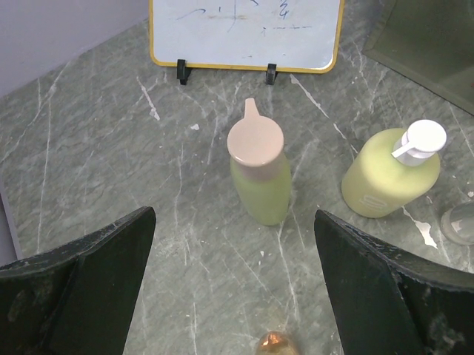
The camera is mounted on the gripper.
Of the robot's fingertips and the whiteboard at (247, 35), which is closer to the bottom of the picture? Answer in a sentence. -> The robot's fingertips are nearer the bottom of the picture than the whiteboard at (247, 35).
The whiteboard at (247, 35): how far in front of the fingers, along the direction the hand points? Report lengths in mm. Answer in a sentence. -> Looking down the gripper's axis, the fingertips are behind the whiteboard at (247, 35) by 379 millimeters.
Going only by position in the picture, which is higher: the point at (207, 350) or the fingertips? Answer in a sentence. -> The fingertips are higher in the picture.
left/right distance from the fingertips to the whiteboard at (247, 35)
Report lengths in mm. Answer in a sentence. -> The arm's lateral step to align the jaws with the whiteboard at (247, 35) is 12 millimeters right.
